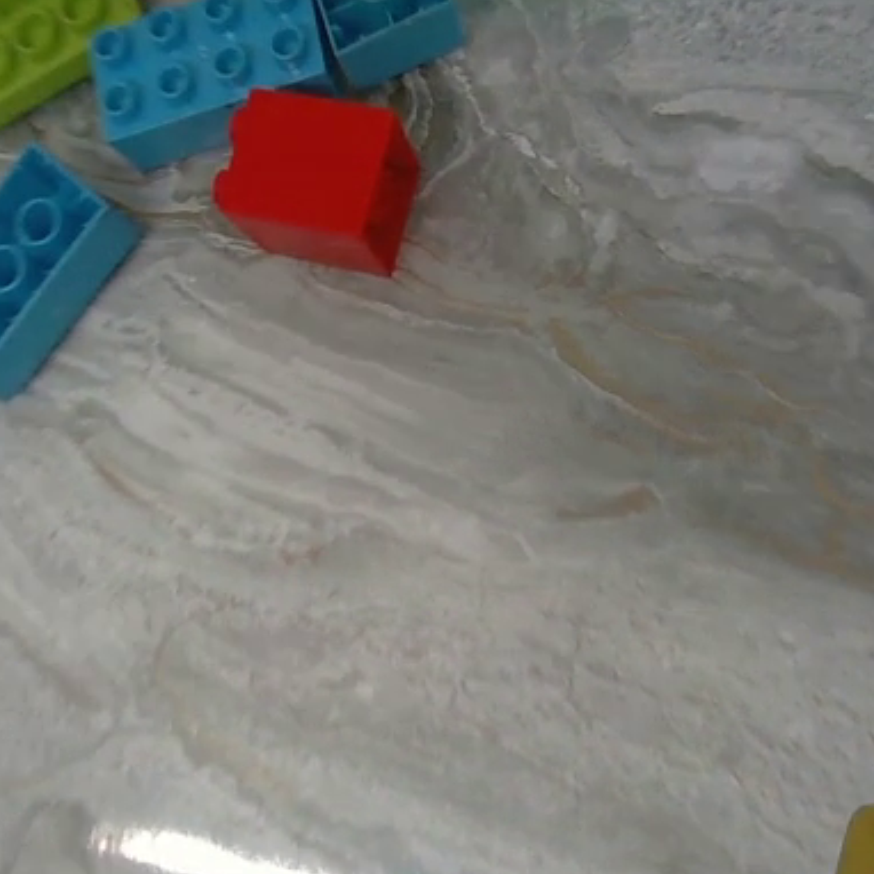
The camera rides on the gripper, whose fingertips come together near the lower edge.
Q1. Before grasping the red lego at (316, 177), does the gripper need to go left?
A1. Yes

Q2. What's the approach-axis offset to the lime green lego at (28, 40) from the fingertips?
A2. Still 22.7 centimetres.

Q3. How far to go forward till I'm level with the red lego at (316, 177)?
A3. Around 15.9 centimetres forward.

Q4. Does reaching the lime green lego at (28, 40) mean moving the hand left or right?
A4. It's left for the lime green lego at (28, 40).

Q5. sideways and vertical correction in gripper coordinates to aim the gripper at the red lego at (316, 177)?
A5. The sideways and vertical offset from the gripper's axis to the red lego at (316, 177) is 1.8 centimetres left and 5.5 centimetres up.

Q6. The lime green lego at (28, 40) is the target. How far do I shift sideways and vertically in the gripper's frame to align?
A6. It's 10.7 centimetres left and 8.9 centimetres up in the gripper's frame.

